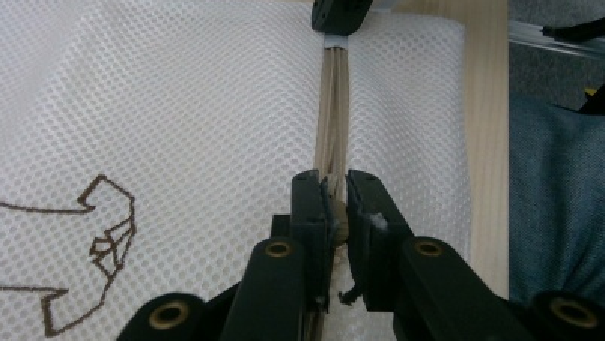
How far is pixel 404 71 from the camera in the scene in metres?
0.167

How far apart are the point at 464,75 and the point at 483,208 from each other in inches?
2.88

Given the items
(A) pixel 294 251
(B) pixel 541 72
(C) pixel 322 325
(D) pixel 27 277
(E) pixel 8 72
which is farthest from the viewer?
(B) pixel 541 72

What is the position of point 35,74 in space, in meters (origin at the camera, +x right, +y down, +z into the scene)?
(-0.139, -0.050, 0.171)

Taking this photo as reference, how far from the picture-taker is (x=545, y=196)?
0.685ft

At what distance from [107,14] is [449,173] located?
0.664 feet

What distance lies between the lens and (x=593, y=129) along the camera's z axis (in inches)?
8.02

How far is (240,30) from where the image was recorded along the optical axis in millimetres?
185

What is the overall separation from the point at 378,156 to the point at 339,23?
0.079 metres

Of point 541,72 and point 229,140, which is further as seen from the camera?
point 541,72

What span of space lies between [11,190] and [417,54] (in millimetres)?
202

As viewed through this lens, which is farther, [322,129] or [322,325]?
[322,129]

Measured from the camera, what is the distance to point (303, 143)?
151mm

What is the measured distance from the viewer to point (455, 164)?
15.1cm

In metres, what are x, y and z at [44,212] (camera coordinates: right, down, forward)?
(-0.111, 0.018, 0.141)

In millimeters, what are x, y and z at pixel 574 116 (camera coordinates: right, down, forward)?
(185, -37, 219)

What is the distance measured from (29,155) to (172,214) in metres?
0.074

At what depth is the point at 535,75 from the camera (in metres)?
0.872

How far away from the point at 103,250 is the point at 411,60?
0.556ft

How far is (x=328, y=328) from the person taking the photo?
0.102 m

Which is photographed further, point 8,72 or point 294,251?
point 8,72

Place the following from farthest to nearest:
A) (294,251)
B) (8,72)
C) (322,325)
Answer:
(8,72), (322,325), (294,251)

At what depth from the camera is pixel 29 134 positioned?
0.505 feet
